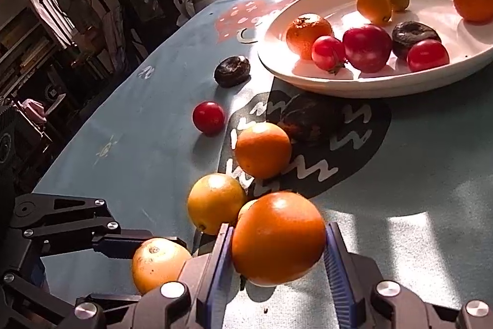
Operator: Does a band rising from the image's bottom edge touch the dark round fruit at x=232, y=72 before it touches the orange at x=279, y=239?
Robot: no
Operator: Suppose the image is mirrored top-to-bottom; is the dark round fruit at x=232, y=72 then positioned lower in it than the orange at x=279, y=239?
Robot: yes
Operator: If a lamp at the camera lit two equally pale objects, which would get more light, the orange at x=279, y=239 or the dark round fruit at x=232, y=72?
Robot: the orange
